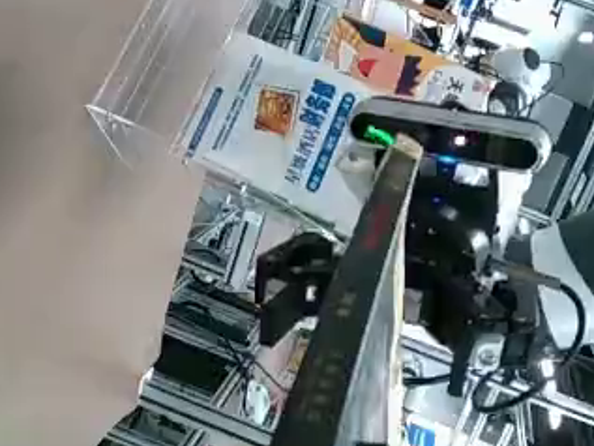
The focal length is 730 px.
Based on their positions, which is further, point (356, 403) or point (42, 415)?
point (42, 415)

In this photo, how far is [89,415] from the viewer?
1.18 meters

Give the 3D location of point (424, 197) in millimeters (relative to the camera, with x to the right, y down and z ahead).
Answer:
(82, -16, 461)

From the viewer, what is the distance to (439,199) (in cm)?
45.7

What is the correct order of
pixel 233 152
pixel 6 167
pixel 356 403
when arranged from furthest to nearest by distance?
pixel 233 152 → pixel 6 167 → pixel 356 403

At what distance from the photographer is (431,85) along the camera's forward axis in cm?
92.4

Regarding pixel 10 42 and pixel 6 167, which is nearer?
pixel 10 42

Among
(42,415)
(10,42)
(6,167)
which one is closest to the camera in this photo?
(10,42)

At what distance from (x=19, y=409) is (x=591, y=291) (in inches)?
27.45

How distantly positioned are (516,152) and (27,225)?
521 millimetres

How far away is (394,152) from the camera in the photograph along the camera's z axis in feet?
0.90

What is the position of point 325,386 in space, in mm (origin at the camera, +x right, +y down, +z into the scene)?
(5, 30, 132)

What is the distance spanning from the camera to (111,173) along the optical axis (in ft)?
3.01

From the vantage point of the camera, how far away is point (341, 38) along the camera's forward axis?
0.93 m

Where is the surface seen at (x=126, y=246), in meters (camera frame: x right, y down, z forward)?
(-0.239, 0.034, 1.055)

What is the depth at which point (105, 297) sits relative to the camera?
1.06 meters

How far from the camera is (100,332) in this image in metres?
1.08

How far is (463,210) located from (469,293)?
0.172 feet

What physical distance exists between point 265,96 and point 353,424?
757mm

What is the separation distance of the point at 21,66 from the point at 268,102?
11.60 inches

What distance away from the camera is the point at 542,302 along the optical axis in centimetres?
51.1

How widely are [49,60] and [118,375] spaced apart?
695mm

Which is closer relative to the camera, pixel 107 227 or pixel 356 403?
pixel 356 403
